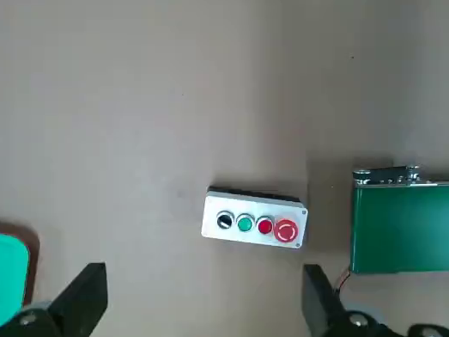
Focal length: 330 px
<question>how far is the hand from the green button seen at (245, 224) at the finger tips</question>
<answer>39.1 centimetres from the fingertips.</answer>
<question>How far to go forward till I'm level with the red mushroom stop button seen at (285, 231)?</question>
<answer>36.9 centimetres or so.</answer>
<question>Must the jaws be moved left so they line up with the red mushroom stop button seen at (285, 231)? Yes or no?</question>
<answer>No.</answer>
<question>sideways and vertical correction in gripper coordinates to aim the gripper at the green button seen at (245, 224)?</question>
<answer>To line the gripper up with the green button seen at (245, 224) in its own frame, it should move 3.5 centimetres to the right and 10.1 centimetres down.</answer>
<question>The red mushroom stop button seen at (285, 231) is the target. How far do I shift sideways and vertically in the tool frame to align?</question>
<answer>It's 9.9 centimetres to the right and 10.9 centimetres down in the gripper's frame.</answer>
